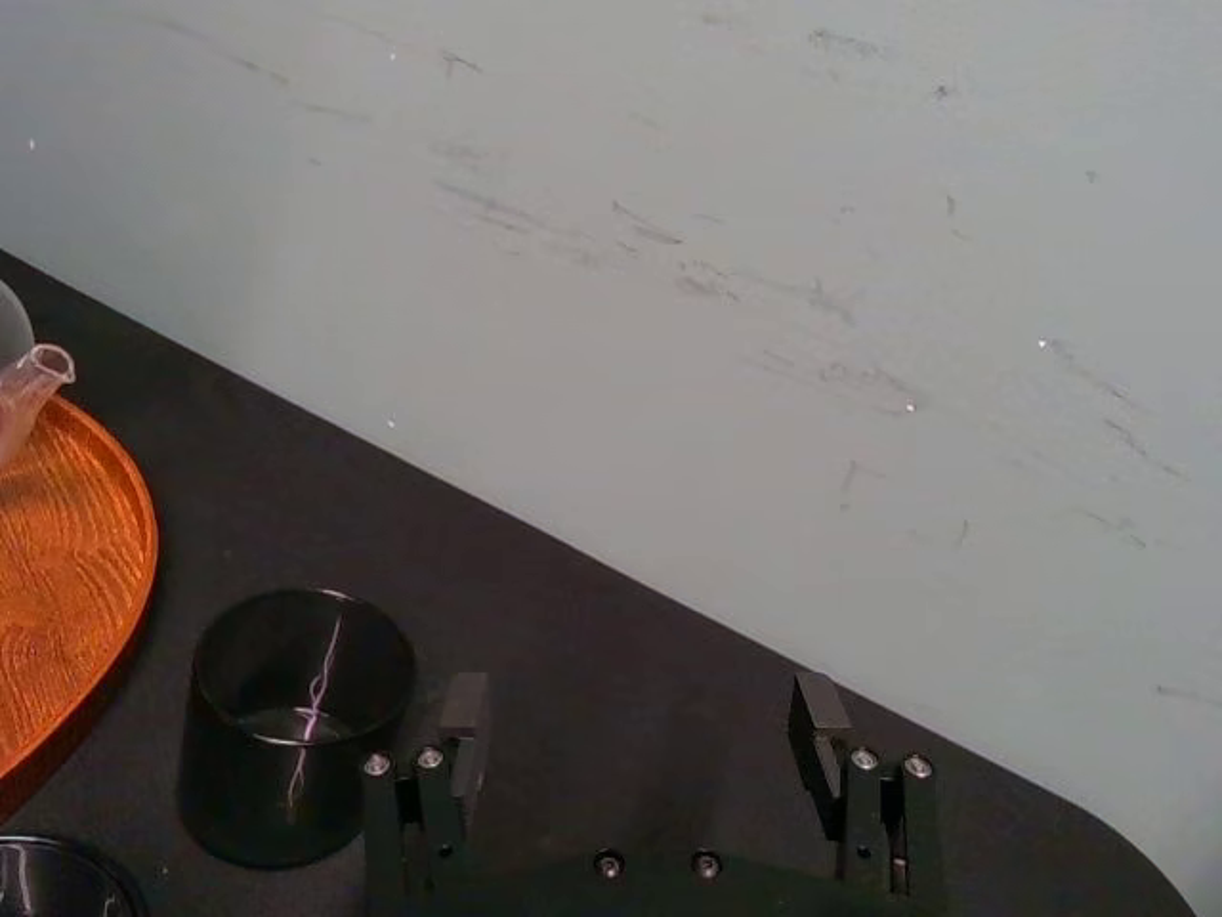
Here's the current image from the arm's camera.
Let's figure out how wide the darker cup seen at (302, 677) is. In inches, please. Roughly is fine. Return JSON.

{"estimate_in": 2}

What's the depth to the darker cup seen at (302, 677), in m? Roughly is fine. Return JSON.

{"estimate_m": 0.27}

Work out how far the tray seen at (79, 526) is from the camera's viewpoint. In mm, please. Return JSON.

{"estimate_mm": 313}

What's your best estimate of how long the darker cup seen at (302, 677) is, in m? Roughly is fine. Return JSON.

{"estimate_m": 0.08}

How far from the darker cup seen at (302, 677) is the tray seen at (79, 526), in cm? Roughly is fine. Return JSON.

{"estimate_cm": 13}

